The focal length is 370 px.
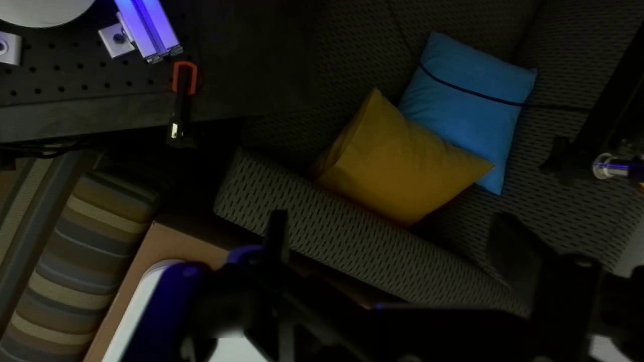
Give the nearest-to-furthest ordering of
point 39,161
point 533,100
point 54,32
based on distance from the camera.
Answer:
1. point 54,32
2. point 39,161
3. point 533,100

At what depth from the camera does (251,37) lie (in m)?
0.508

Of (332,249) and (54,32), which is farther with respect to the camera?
(332,249)

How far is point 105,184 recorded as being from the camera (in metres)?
0.592

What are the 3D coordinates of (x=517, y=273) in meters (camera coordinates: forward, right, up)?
(0.137, 0.073, -0.034)

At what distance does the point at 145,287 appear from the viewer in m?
0.554

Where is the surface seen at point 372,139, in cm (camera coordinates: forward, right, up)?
(68.8, 9.5, 8.1)

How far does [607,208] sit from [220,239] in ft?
2.195

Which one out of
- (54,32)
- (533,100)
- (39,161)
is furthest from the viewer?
(533,100)

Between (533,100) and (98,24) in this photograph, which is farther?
(533,100)

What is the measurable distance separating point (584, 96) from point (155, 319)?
2.762 feet

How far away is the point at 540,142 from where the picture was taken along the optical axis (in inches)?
29.04

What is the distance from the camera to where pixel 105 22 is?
1.493 ft

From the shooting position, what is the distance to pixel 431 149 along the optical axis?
0.713 m

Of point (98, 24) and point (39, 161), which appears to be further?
point (39, 161)

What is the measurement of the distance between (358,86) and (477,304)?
51.4cm

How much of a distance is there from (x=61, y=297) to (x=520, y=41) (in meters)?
1.047

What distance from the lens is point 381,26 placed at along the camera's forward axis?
0.778 m

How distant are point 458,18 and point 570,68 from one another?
24.8 centimetres

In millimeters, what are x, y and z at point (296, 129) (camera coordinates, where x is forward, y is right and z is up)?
(766, -53, 111)

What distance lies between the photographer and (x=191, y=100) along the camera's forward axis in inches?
19.44

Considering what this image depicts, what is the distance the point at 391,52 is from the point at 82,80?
0.577 meters

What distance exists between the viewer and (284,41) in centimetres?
52.0
